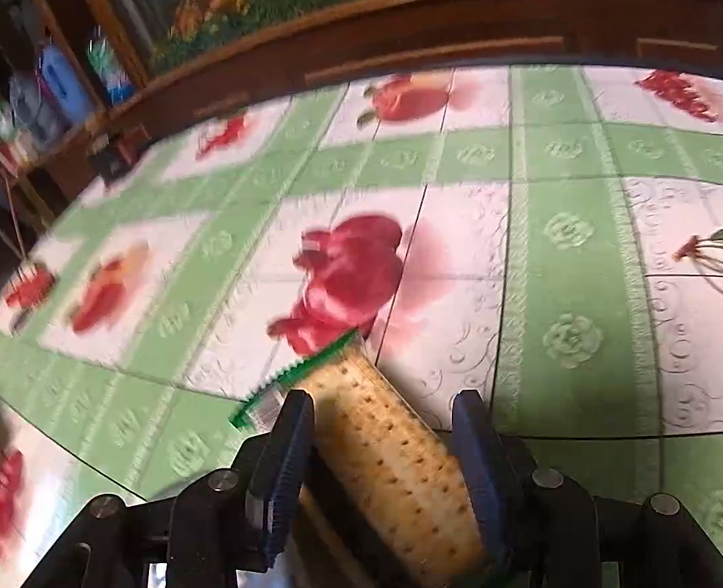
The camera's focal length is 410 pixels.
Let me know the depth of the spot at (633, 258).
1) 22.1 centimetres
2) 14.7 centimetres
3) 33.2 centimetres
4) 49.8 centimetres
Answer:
2
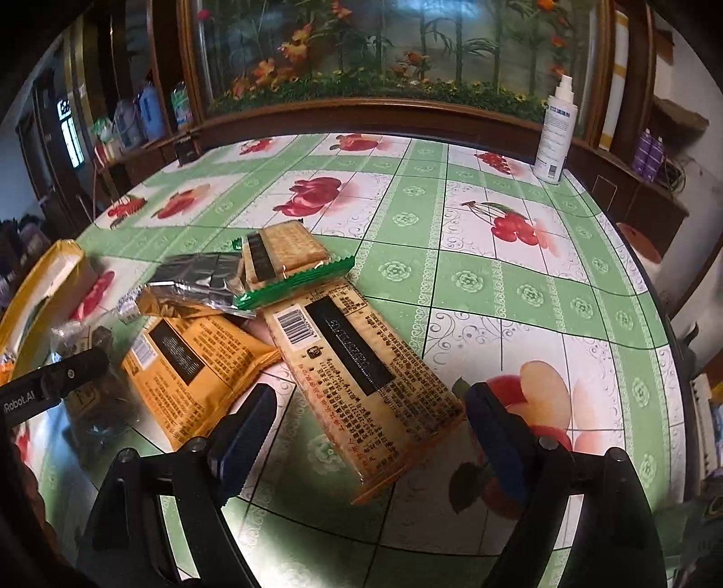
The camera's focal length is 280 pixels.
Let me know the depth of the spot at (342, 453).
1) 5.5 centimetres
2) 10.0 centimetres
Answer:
2
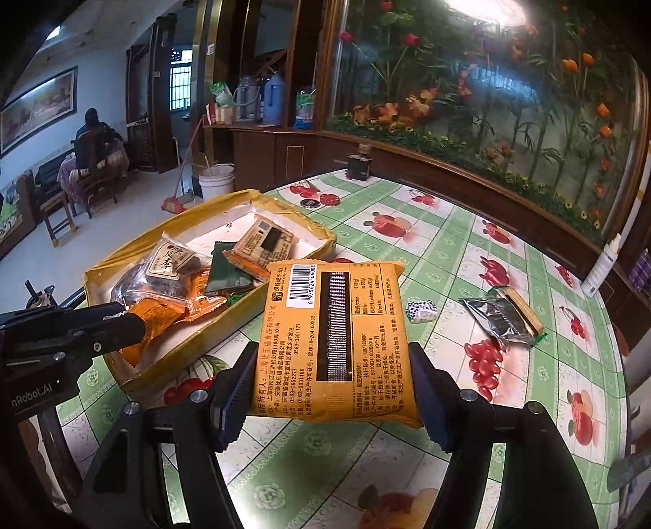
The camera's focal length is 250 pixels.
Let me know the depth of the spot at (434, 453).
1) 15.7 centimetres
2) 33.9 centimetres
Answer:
1
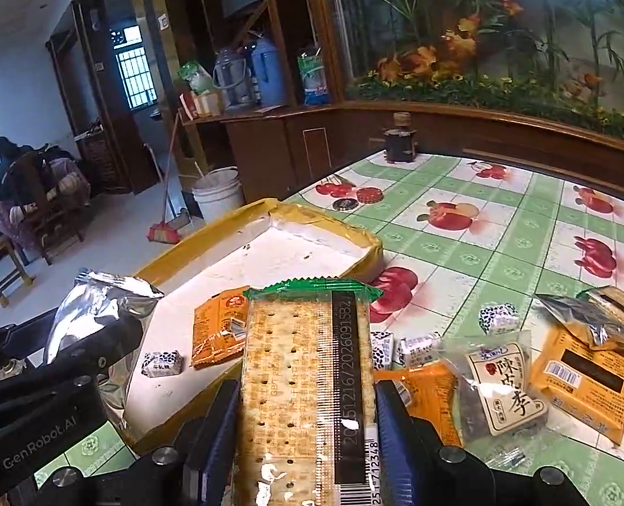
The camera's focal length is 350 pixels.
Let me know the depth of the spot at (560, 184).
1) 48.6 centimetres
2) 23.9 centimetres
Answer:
1
